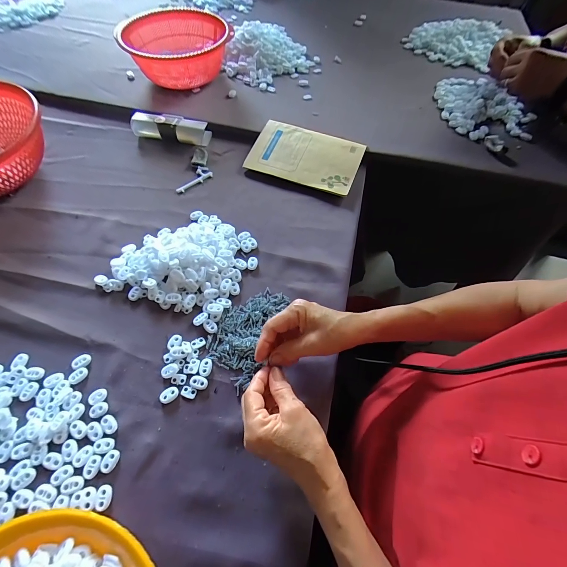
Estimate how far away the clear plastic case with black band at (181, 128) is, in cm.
59.4
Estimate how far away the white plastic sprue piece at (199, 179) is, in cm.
54.8
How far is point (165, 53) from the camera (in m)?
0.626
